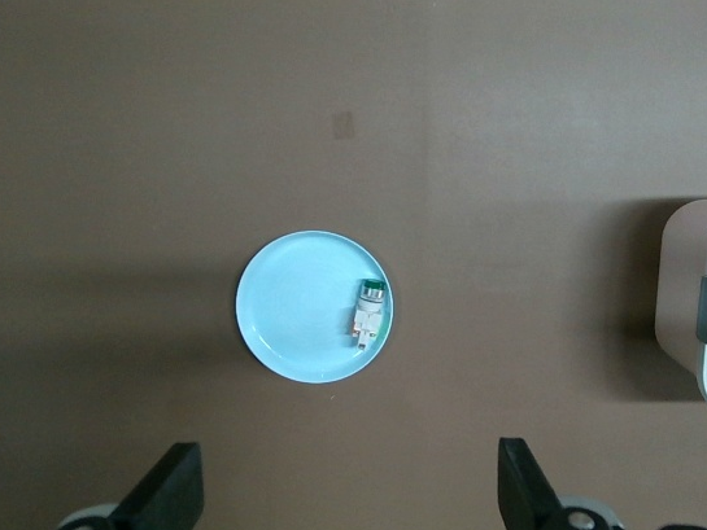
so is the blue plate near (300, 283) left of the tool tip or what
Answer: Yes
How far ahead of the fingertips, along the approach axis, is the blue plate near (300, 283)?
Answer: About 43.8 cm
